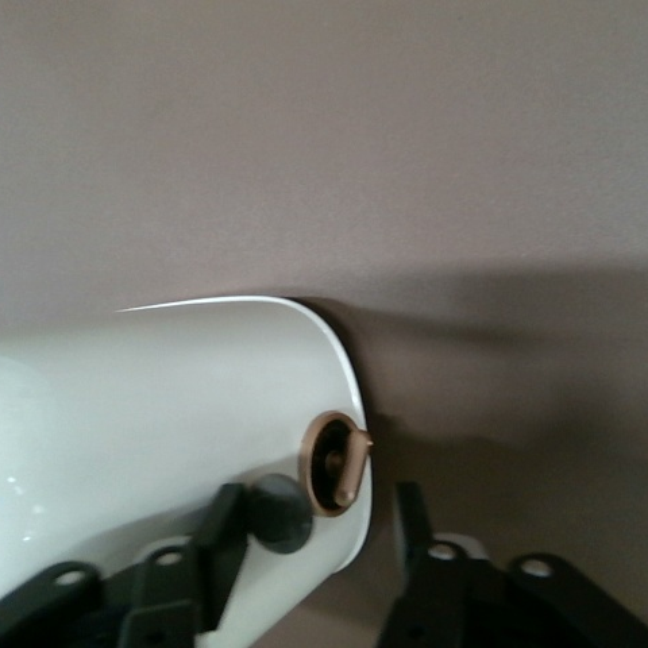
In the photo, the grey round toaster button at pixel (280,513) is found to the left of the gripper.
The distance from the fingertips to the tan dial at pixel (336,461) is 4 cm.
